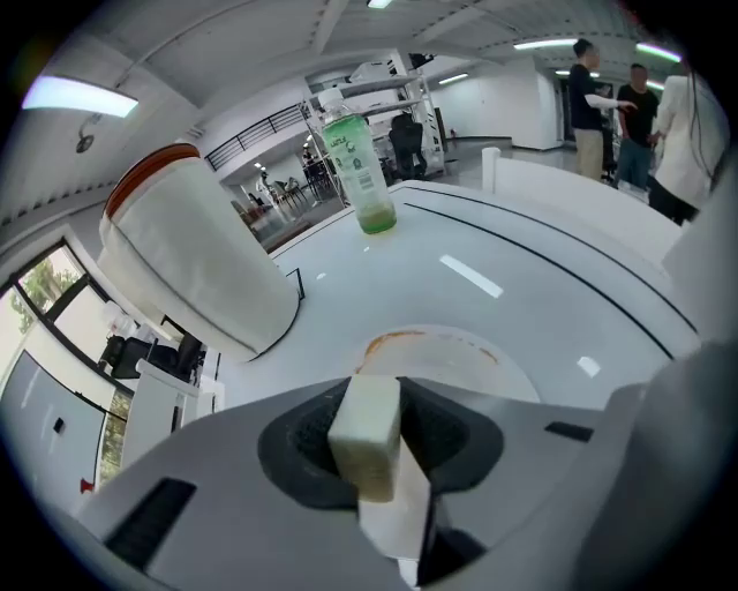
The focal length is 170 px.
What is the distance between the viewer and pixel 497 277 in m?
0.149

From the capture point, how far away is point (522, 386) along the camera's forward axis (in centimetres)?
7.9

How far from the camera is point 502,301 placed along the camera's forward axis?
0.132 meters

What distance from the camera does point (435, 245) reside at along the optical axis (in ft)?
0.703

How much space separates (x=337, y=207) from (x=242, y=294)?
130.23 inches

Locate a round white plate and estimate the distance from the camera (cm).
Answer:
(462,353), 11.2 cm

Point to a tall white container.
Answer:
[190, 260]

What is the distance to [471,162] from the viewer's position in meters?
3.084

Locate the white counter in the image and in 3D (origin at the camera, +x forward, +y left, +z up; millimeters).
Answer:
(520,267), at (146, -151, 29)

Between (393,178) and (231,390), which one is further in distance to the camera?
(393,178)

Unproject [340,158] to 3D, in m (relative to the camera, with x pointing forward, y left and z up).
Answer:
(0.199, 0.044, 0.185)

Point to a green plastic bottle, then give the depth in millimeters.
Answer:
(359, 172), 211 millimeters

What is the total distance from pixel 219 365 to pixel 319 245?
0.907 feet

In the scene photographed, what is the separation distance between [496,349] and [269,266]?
23.7 centimetres

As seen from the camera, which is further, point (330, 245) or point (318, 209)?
point (318, 209)

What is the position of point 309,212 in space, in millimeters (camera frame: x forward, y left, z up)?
(2942, 1169, 1518)

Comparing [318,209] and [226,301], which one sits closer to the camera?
[226,301]

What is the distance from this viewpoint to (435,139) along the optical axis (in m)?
2.492

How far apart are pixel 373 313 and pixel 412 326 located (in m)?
0.050

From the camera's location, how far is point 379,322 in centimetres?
16.4

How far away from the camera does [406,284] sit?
0.186 meters
